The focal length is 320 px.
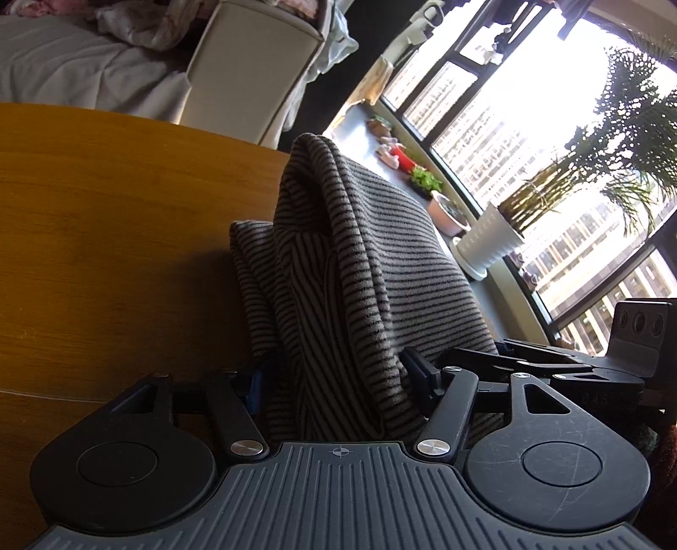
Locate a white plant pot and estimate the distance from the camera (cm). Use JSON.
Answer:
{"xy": [487, 241], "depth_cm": 166.4}

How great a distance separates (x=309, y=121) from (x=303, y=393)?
128.2cm

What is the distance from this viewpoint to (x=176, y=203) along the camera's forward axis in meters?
0.200

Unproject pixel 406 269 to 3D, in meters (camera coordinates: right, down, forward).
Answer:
(0.033, -0.005, 0.151)

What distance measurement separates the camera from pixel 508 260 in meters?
1.863

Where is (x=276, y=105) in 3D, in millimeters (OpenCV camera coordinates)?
(-138, -389, 626)

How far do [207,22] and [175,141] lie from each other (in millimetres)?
528

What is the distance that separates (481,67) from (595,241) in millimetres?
1882

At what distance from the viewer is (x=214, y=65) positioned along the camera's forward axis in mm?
500

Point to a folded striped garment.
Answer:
[381,254]

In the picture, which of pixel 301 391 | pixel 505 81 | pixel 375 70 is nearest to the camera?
pixel 301 391

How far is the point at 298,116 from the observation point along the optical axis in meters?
1.144

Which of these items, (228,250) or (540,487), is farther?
(228,250)

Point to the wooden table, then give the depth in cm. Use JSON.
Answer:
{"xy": [106, 212], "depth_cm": 16.0}

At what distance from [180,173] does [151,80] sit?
48.2 centimetres

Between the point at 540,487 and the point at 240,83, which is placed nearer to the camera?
the point at 540,487

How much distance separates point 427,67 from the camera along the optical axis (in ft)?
9.304

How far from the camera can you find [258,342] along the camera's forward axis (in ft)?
0.467

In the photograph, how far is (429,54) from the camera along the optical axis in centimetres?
282.2

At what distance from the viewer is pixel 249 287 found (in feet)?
0.526
